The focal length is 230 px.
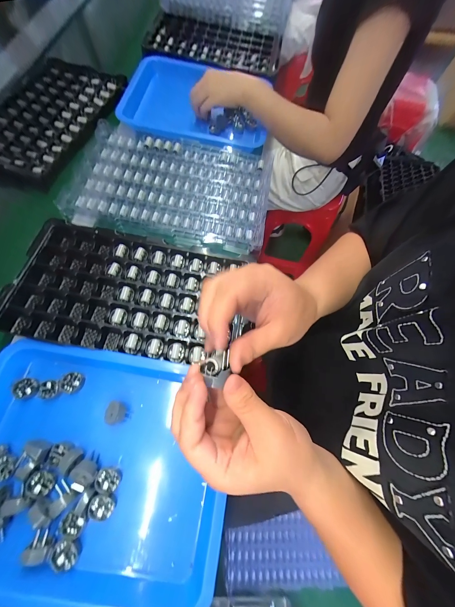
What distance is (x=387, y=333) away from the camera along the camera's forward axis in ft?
0.729

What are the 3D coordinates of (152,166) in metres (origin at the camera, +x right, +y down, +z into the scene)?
(-0.155, -0.281, 0.472)

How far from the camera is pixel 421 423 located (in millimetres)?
186

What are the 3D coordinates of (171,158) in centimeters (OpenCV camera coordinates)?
(-11.5, -29.6, 46.8)

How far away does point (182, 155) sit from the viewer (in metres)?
0.479

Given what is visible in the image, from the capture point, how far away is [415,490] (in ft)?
0.576

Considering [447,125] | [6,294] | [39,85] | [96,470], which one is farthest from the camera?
[447,125]

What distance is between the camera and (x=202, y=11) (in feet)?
2.082

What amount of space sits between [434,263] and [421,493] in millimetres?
189

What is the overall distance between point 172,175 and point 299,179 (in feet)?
1.430

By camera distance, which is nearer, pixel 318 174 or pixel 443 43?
pixel 318 174

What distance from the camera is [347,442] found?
0.240m

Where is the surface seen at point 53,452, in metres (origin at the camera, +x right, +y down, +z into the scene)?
(-0.221, 0.189, 0.289)

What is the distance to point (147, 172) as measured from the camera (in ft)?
1.483

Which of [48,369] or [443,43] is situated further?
[443,43]

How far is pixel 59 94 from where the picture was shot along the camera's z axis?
0.531 m

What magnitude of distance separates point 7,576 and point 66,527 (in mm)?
59

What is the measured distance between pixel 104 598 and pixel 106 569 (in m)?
0.025

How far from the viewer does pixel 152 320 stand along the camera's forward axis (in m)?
0.354

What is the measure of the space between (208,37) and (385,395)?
0.951m

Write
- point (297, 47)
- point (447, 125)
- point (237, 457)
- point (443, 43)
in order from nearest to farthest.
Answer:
point (237, 457) → point (297, 47) → point (443, 43) → point (447, 125)

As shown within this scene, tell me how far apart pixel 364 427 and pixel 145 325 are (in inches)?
12.31

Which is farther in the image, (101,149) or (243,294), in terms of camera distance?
(101,149)
